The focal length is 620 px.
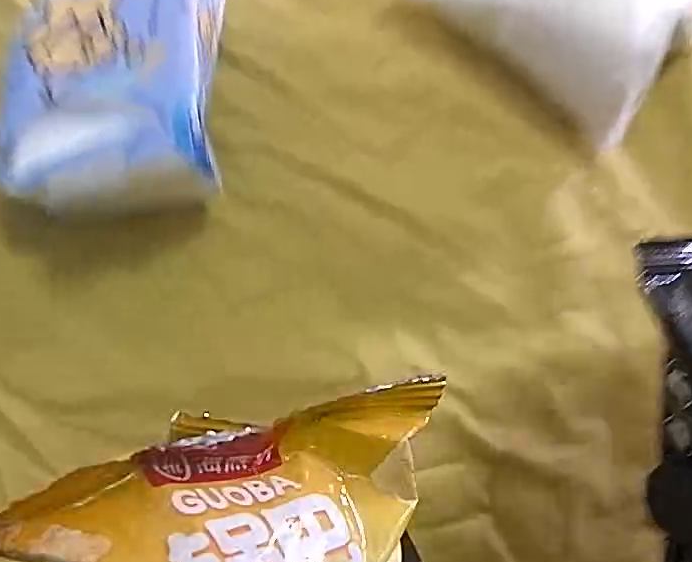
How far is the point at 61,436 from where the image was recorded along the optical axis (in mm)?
165

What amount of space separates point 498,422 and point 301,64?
0.457 feet

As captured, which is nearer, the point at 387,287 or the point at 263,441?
the point at 263,441

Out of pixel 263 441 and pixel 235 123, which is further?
pixel 235 123

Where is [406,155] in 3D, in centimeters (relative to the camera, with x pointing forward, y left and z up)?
(20.8, -2.1, 4.3)

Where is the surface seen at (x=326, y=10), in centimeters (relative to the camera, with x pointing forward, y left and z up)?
(21.9, 0.4, 10.4)

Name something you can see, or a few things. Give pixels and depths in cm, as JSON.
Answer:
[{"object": "yellow Guoba snack bag", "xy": [241, 558], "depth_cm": 7.6}, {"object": "blue tissue pack", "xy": [115, 89], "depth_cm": 16.2}]

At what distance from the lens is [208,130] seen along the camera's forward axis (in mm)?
199

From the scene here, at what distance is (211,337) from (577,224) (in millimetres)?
133

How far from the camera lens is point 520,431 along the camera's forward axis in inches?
7.42

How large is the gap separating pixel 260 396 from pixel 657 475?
0.393 feet

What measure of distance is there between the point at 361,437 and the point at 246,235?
107mm

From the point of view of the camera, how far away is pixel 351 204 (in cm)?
20.0

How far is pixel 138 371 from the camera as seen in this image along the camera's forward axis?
0.175m

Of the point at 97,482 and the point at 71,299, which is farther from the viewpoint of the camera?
the point at 71,299

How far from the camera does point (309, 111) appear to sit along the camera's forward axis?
8.14 inches

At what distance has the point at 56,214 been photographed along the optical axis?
7.02 inches

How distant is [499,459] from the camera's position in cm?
18.5
